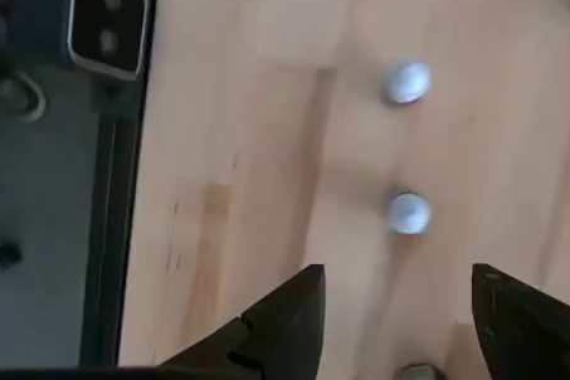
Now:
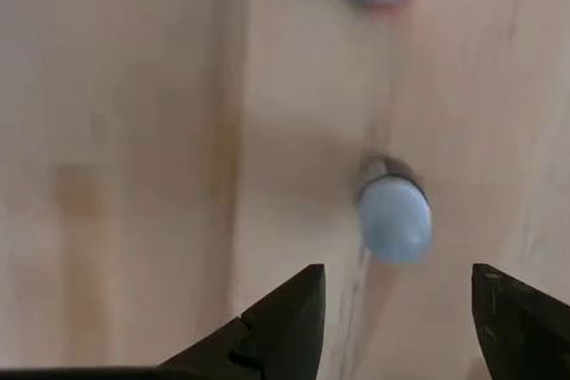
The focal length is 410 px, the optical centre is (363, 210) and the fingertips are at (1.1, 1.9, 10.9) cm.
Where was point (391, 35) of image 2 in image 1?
[408, 119]
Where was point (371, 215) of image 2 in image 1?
[396, 214]
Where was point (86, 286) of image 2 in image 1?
[209, 261]
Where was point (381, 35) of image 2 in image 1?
[402, 119]
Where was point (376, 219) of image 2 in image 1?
[399, 216]
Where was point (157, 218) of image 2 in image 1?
[261, 218]
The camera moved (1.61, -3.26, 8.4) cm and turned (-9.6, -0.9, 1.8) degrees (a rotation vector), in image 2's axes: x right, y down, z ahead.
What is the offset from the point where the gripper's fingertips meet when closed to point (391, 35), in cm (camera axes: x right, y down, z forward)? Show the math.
In image 1: (408, 119)
Lens distortion: small
Without the rotation = (408, 119) rotated by (9.6, 0.9, -1.8) degrees = (413, 42)
Disparity in x = 413 - 391 = 22 px
Pixels from centre = 413 - 363 = 50 px
Depth = (focal length × move right - pixels from centre × move ahead) / disparity = (410 × 1.61 - 50 × 8.4) / 22 = (660.1 - 420) / 22 = 240.1 / 22 = 10.9 cm
Right of the camera = (x - centre x) × depth / focal length = (391 - 363) × 10.9 / 410 = 0.7 cm
Down from the camera = (y - centre y) × depth / focal length = (35 - 210) × 10.9 / 410 = -4.7 cm
From the fingertips = (right, down, depth) - fingertips = (0.7, -4.7, 10.9) - (1.1, 1.9, 10.9) = (-0.4, -6.6, 0.0) cm
If I closed now, would that point be between the fingertips? no
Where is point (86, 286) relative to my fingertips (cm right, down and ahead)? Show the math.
In image 1: (209, 261)
Lens distortion: small
Without the rotation = (209, 261) rotated by (9.6, 0.9, -1.8) degrees = (218, 197)
Disparity in x = 218 - 86 = 132 px
Pixels from centre = 218 - 363 = -145 px
Depth = (focal length × move right - pixels from centre × move ahead) / disparity = (410 × 1.61 - (-145) × 8.4) / 132 = (660.1 - (-1218)) / 132 = 1878.1 / 132 = 14.2 cm
Right of the camera = (x - centre x) × depth / focal length = (86 - 363) × 14.2 / 410 = -9.6 cm
Down from the camera = (y - centre y) × depth / focal length = (286 - 210) × 14.2 / 410 = 2.6 cm
From the fingertips = (right, down, depth) - fingertips = (-9.6, 2.6, 14.2) - (1.1, 1.9, 10.9) = (-10.7, 0.7, 3.3) cm
If I closed now, would that point be between the fingertips? no
